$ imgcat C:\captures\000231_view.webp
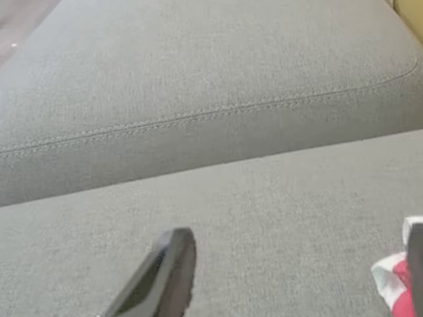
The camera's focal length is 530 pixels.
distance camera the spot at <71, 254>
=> Approx. 30.9 cm.
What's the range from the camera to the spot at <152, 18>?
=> Approx. 71.4 cm.
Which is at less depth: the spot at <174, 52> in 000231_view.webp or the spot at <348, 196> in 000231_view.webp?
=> The spot at <348, 196> in 000231_view.webp.
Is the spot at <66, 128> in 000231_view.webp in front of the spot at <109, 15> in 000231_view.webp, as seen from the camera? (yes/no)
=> Yes.
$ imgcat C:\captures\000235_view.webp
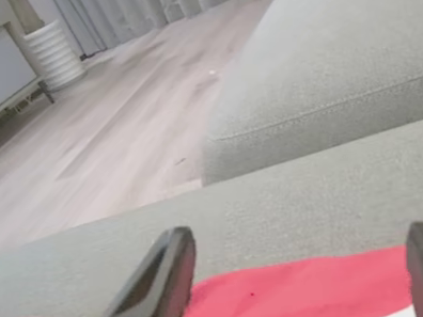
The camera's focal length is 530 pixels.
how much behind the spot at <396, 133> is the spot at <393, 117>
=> Approx. 16.4 cm.
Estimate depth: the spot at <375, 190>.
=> Approx. 29.7 cm.
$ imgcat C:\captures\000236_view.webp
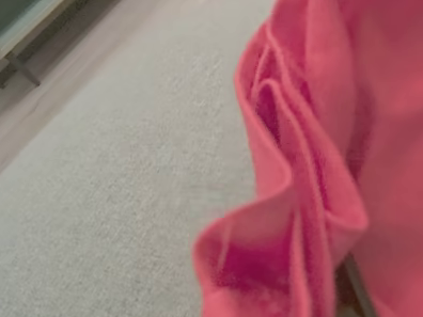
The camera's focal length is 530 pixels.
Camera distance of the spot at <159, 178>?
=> Approx. 27.7 cm.
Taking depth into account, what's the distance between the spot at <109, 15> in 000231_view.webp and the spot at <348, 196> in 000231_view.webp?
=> Approx. 57.1 cm.
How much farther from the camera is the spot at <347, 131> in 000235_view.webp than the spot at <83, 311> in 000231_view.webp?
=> 29.6 cm.
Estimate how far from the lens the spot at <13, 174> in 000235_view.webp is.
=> Approx. 226.7 cm.
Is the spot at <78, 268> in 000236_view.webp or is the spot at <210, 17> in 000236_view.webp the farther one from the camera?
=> The spot at <210, 17> in 000236_view.webp.
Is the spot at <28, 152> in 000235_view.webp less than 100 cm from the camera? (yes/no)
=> No.
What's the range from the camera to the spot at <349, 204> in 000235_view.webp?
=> Approx. 29.6 cm.
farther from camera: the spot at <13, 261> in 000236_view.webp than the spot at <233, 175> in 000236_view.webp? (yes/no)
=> Yes.
